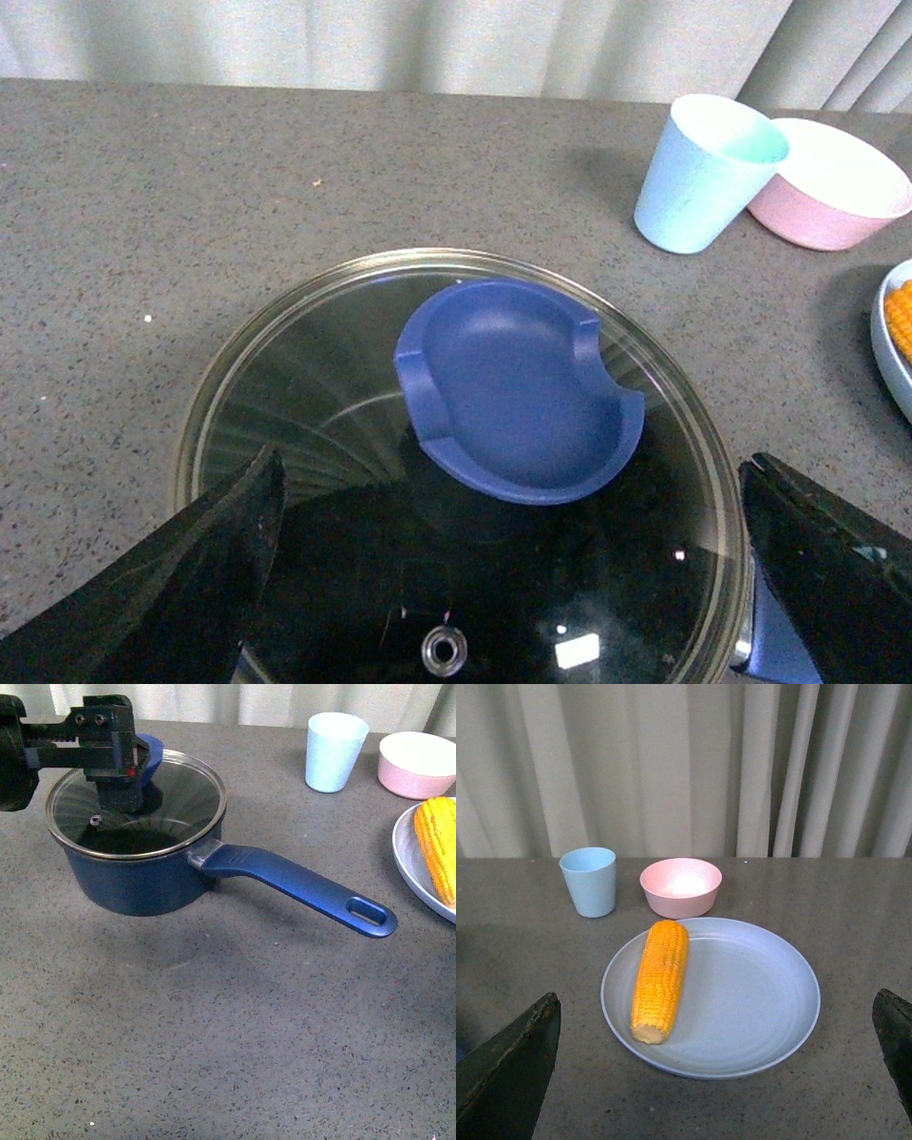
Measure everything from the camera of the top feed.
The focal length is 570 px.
my fingertips and the lid knob at (518, 392), less than 26 mm apart? Return a boolean. false
